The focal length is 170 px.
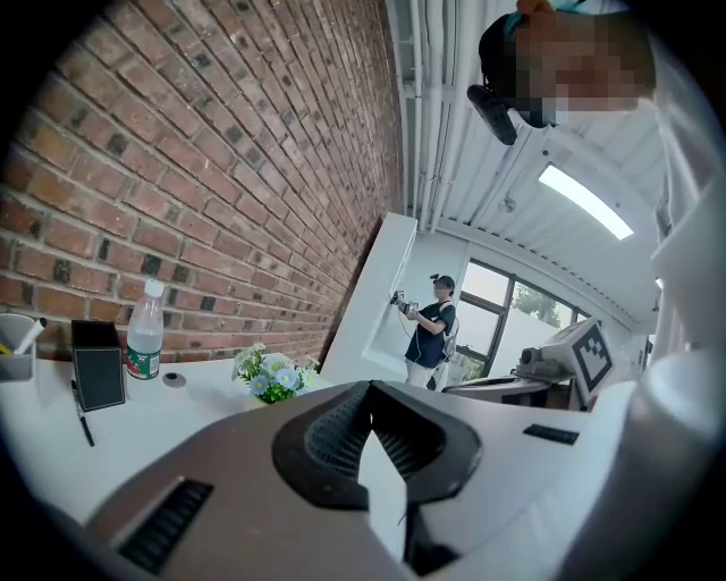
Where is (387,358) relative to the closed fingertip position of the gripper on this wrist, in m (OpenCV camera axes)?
(0.176, 0.491, 1.288)

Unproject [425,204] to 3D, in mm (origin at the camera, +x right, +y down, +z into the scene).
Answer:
(711, -1058, 1831)

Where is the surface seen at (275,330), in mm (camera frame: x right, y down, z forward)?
(-401, 163, 698)

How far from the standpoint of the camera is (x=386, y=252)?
127.8 cm

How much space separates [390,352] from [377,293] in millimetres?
774

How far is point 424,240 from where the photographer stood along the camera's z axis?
2397 millimetres

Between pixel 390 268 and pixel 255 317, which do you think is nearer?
pixel 255 317

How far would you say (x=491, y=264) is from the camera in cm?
225.0

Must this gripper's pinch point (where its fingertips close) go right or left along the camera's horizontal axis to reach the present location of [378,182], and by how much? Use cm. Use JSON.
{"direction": "right", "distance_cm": 8.3}

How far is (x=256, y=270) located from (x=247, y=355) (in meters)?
0.33

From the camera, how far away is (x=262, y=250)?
0.51 metres

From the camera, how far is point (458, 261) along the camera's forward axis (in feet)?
7.53

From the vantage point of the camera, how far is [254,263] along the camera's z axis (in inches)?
19.58

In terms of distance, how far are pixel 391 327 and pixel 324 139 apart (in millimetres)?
1980

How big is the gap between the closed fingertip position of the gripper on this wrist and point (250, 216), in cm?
54.0

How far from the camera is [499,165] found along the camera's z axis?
116.4cm

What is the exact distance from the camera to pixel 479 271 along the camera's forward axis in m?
2.37

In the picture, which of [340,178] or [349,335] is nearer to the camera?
[340,178]

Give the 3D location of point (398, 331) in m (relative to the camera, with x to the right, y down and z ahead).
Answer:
(0.417, 0.480, 2.118)

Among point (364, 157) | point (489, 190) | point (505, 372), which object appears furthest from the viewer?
point (505, 372)

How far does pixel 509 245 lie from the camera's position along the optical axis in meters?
2.15

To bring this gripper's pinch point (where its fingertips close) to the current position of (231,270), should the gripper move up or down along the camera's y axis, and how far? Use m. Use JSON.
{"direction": "up", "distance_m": 0.122}

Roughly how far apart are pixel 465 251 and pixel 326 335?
2282 millimetres

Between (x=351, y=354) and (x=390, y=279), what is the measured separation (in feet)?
2.02

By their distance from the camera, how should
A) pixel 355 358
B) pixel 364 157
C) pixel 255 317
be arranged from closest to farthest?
pixel 255 317 → pixel 364 157 → pixel 355 358

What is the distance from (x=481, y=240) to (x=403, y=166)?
5.356 feet

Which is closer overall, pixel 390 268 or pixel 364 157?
pixel 364 157
